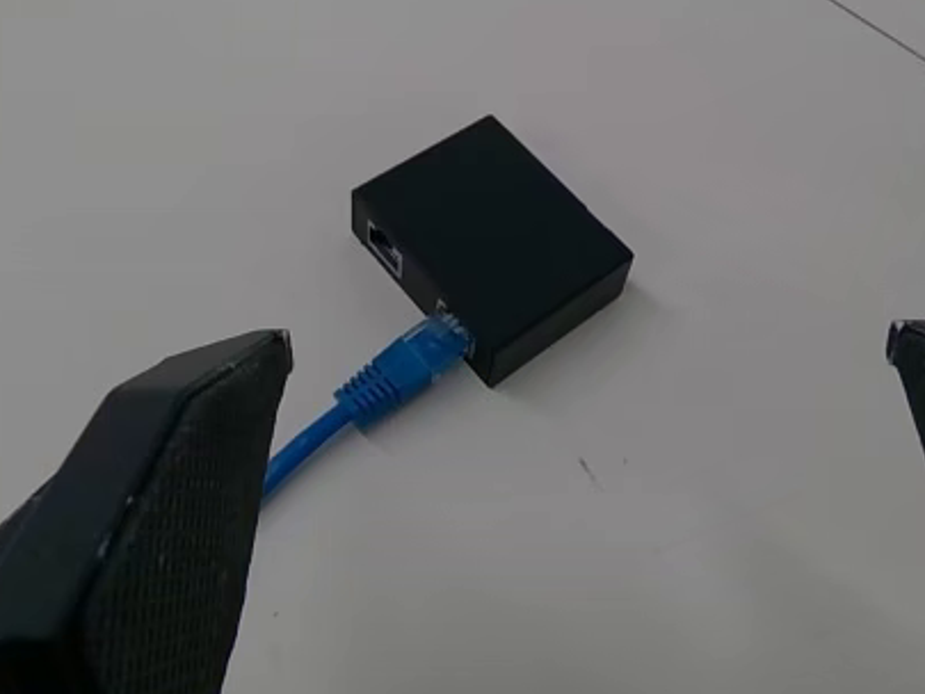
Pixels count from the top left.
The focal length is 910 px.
> Using the wrist camera's axes, express the position of the plug boot at [396, 370] relative to the small flat matte-black plastic box at [494, 275] as left/right, up/down and forward/back distances.
1. right by 0.8 in, down by 0.8 in, back by 0.3 in
2. left by 0.8 in, down by 0.8 in, back by 0.3 in
2
> Is the small flat matte-black plastic box at [494, 275] wider than 0.95 in in width?
1. Yes
2. No
1
